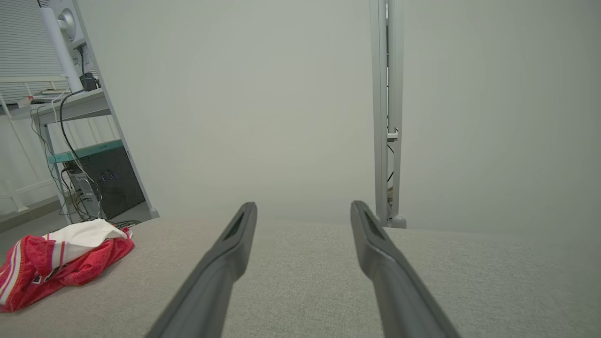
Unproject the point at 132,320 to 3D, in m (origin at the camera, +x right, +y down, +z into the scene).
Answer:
(-0.208, 0.164, 0.277)

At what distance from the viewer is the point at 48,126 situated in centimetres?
126.8

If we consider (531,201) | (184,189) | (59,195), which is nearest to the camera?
(531,201)

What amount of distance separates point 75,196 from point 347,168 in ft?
5.552

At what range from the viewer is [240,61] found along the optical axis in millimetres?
649

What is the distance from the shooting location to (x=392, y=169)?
2.102ft

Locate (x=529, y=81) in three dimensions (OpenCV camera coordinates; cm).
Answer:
(48.2, -22.5, 46.4)

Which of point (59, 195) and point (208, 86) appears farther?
point (59, 195)

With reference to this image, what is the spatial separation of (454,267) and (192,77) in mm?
816

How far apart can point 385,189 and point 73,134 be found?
263.4 cm

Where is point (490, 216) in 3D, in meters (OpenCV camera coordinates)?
(0.495, 0.073, 0.592)

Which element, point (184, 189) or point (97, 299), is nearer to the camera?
point (97, 299)

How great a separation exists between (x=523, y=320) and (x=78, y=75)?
1.569 meters

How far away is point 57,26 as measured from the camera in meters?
0.888

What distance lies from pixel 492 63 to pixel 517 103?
10.3 centimetres

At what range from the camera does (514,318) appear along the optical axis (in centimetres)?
21.9

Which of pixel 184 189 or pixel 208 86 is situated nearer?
pixel 208 86

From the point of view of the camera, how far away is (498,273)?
27.8 cm

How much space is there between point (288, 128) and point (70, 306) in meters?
0.583

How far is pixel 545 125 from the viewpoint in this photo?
0.481 m

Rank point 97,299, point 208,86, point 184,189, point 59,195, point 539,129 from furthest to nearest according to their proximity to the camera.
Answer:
point 59,195 > point 184,189 > point 208,86 > point 539,129 > point 97,299

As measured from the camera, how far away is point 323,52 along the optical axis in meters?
0.577

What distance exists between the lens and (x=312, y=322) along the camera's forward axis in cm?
24.4
